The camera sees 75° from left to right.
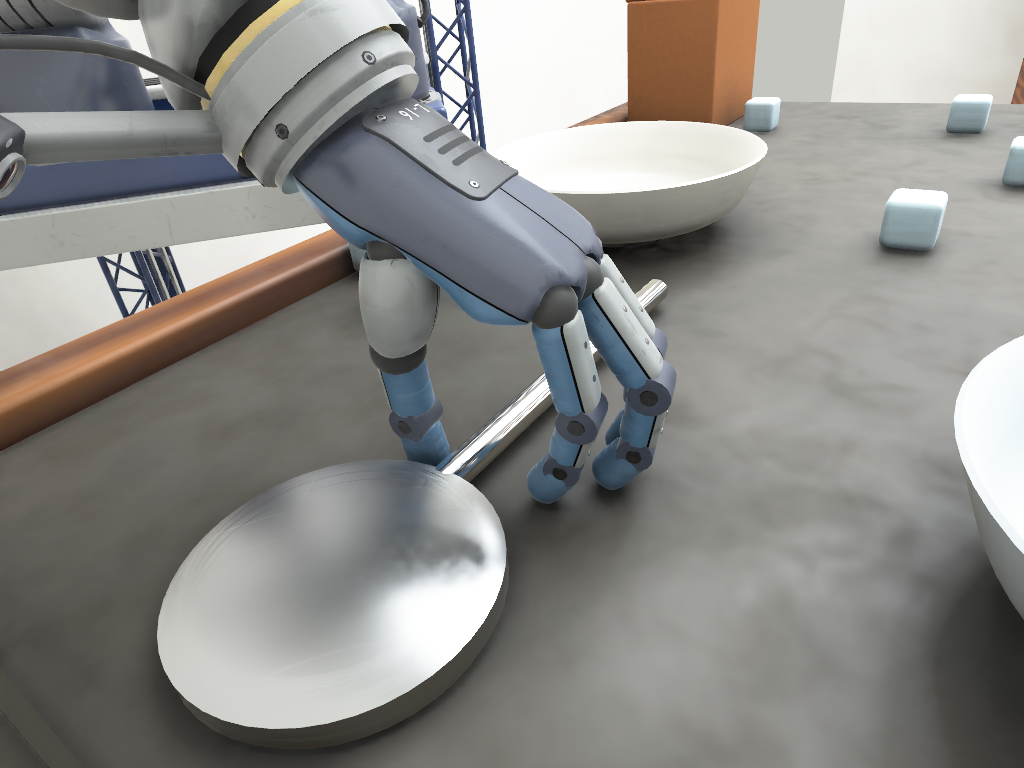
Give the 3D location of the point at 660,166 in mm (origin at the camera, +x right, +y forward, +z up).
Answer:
(111, 499, 162)

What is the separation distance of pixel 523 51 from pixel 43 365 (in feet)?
7.19

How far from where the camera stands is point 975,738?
0.493 feet

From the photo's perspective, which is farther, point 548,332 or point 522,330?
point 522,330

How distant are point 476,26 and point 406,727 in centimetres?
216.2

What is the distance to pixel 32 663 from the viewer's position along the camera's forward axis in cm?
19.3

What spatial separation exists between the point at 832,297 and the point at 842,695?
229mm

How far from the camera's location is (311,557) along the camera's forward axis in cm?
19.6

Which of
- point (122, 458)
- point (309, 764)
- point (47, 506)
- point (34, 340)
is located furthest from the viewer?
point (34, 340)

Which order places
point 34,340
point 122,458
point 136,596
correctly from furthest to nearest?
1. point 34,340
2. point 122,458
3. point 136,596

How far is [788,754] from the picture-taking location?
15.1 centimetres

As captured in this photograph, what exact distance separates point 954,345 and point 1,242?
721 millimetres

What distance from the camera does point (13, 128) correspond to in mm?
149

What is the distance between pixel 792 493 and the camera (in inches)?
8.75

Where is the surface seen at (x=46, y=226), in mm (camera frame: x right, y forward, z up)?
(-413, 593, 140)

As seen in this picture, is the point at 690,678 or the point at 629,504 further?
the point at 629,504

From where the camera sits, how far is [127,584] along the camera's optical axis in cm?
21.6

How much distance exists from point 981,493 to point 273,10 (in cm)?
20.2

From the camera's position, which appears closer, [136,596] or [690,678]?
[690,678]

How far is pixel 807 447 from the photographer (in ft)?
0.79

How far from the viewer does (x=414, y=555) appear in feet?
0.63

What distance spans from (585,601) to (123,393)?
0.836ft

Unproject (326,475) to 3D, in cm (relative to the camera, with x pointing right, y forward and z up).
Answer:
(-6.3, 22.8, -3.1)
